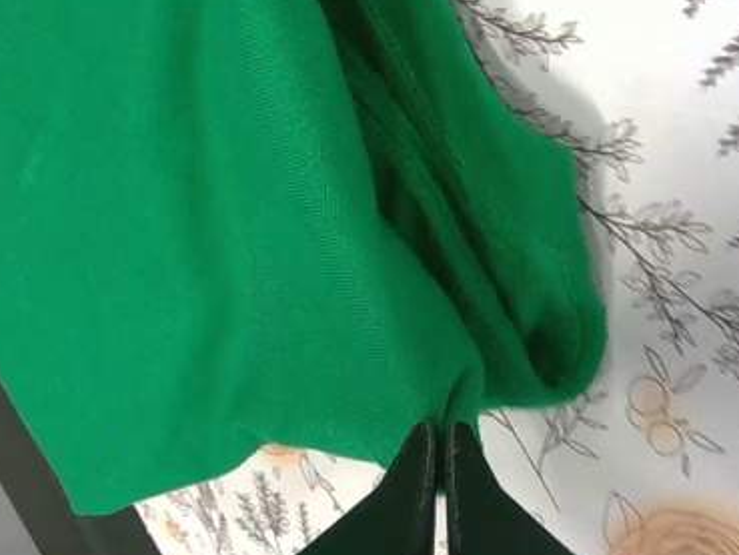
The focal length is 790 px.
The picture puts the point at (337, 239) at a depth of 16.1cm.
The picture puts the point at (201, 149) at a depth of 19.7cm.
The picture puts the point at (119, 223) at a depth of 21.8cm.
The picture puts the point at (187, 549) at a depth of 32.2cm.
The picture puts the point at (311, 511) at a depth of 25.9cm.
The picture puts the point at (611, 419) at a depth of 17.4cm.
